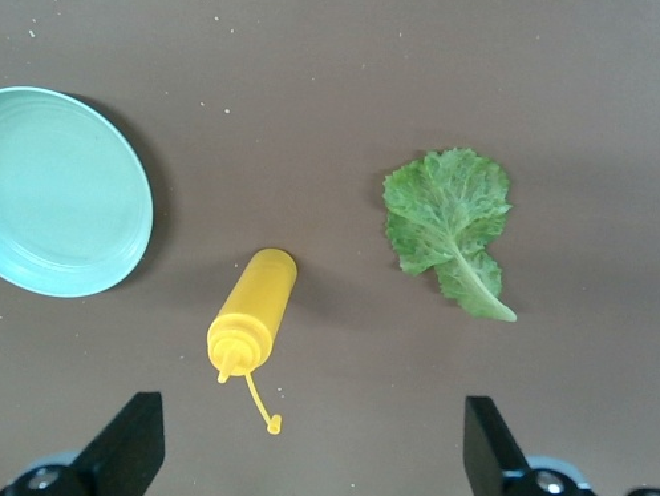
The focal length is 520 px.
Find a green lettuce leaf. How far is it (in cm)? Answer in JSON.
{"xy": [452, 225], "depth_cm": 45.6}
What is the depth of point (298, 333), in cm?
52.5
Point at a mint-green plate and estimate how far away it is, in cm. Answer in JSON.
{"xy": [44, 193], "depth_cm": 48.5}
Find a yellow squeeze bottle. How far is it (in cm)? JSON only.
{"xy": [254, 322], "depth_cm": 36.9}
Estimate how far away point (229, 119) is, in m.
0.46
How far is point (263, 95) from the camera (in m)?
0.45
